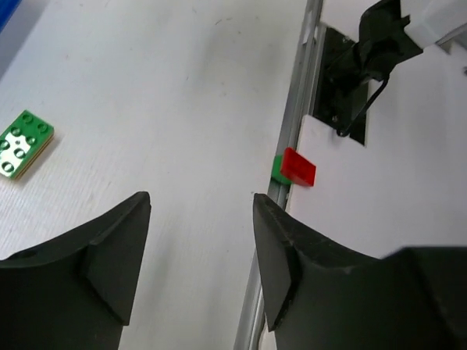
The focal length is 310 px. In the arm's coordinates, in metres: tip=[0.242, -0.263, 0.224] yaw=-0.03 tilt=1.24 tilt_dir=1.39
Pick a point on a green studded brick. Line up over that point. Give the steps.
Green studded brick: pixel (12, 152)
Spot straight below the gripper: (130, 236)
Gap right in the image ≈ -0.121 m
Gap up in the image ≈ 0.069 m
Image right, in the arm's axes = (cos(yaw), sin(yaw)) = (cos(-0.03), sin(-0.03)) = (1.000, -0.030)
Image up, in the arm's axes = (-sin(yaw), cos(yaw)) = (0.030, 1.000)
Move = gap right × image right + gap up × image up = -0.121 × (1.000, -0.030) + 0.069 × (0.030, 1.000) = (-0.119, 0.073) m
New position = tip + move = (0.242, -0.263) + (-0.119, 0.073) = (0.123, -0.190) m
Length of the move = √((-0.119)² + 0.073²) = 0.140 m
Lined up already (within 0.02 m)? 0.140 ≥ 0.02, so no
